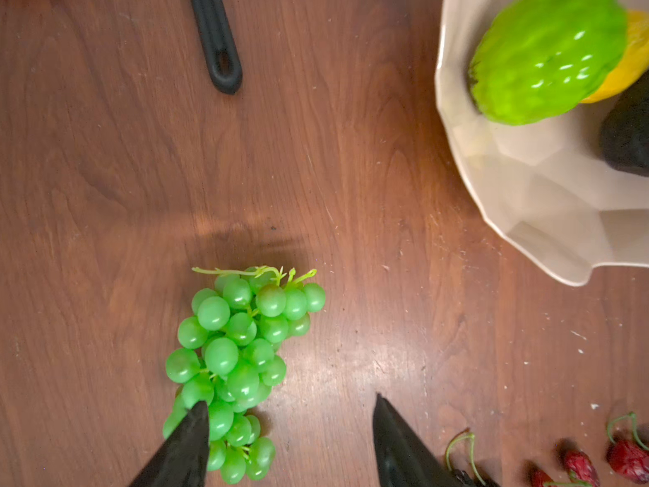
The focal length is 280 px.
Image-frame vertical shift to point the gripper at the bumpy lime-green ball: up
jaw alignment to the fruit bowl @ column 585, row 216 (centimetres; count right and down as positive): 23, -2
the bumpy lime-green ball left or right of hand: right
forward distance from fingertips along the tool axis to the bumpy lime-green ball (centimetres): 13
